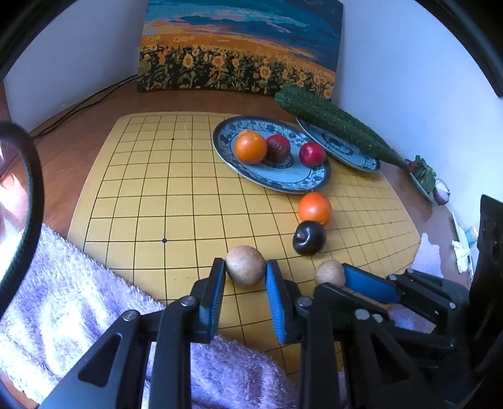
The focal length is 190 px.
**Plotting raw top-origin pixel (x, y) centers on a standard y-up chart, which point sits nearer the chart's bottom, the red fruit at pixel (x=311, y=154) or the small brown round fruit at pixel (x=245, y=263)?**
The red fruit

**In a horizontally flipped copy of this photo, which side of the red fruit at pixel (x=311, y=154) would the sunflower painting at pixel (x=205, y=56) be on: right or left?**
Right

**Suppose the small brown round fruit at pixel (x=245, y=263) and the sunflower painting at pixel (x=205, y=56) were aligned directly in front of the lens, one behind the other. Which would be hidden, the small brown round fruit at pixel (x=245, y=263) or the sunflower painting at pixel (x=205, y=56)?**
The sunflower painting

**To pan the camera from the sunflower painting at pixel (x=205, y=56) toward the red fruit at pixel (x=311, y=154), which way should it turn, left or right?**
Right

